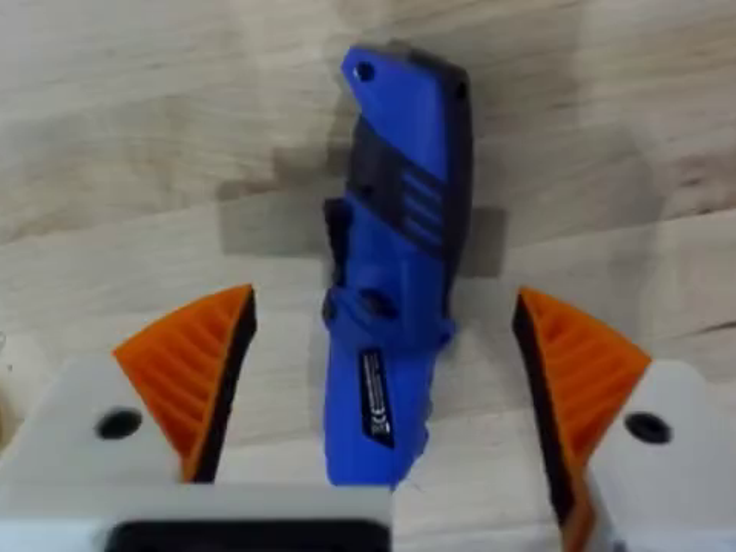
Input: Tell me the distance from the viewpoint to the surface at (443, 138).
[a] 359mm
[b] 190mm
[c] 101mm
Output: [b]
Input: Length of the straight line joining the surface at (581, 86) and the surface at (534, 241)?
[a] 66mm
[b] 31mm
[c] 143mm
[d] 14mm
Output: [a]
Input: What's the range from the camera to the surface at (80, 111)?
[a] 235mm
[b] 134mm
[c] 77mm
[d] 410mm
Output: [a]
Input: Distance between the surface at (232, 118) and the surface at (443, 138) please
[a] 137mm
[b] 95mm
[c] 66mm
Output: [b]
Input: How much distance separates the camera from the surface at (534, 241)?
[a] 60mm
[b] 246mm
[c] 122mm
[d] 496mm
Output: [b]
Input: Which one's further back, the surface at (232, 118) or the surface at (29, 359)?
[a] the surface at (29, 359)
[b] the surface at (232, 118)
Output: [a]
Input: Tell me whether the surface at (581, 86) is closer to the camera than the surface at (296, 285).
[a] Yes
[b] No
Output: [a]
